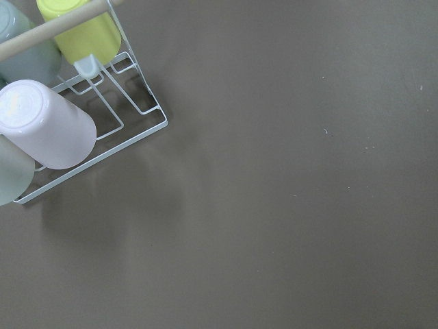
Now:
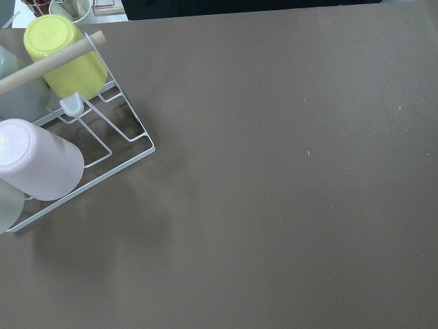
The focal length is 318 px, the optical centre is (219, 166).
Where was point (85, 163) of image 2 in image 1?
[97, 134]
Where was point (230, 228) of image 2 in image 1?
[244, 205]
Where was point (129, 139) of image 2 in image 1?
[141, 112]
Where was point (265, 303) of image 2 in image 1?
[278, 281]
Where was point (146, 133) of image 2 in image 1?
[158, 106]
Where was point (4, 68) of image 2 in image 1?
[15, 28]
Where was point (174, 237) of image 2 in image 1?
[186, 213]
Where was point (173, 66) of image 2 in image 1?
[187, 39]
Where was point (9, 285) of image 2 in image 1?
[17, 257]
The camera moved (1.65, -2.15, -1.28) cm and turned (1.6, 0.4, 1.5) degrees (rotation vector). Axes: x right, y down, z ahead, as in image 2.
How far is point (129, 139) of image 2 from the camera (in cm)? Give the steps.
In image 1: (141, 112)
Lens distortion: small
Without the rotation = (141, 112) rotated by (-1.6, -0.4, -1.5) degrees = (138, 123)
Disparity in y = 123 - 139 = -16 px
Pixels from centre = 123 - 166 = -43 px
Depth = (focal length * move down - pixels from centre * move ahead) / disparity = (318 * (-2.15) - (-43) * (-1.28)) / (-16) = (-683.7 - 55.04) / (-16) = -738.74 / (-16) = 46.2 cm
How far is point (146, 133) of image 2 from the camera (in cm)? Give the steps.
In image 1: (158, 106)
Lens distortion: small
Without the rotation = (158, 106) rotated by (-1.6, -0.4, -1.5) degrees = (155, 117)
Disparity in y = 117 - 133 = -16 px
Pixels from centre = 117 - 166 = -49 px
Depth = (focal length * move down - pixels from centre * move ahead) / disparity = (318 * (-2.15) - (-49) * (-1.28)) / (-16) = (-683.7 - 62.72) / (-16) = -746.42 / (-16) = 46.7 cm
